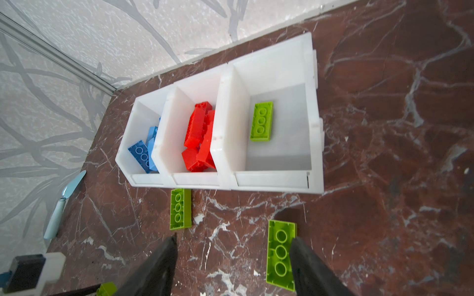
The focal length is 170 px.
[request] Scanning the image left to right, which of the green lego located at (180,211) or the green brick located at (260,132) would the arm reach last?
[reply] the green brick
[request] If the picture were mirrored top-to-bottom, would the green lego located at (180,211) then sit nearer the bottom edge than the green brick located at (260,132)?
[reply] no
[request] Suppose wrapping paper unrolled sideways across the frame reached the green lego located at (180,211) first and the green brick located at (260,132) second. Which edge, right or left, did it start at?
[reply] left
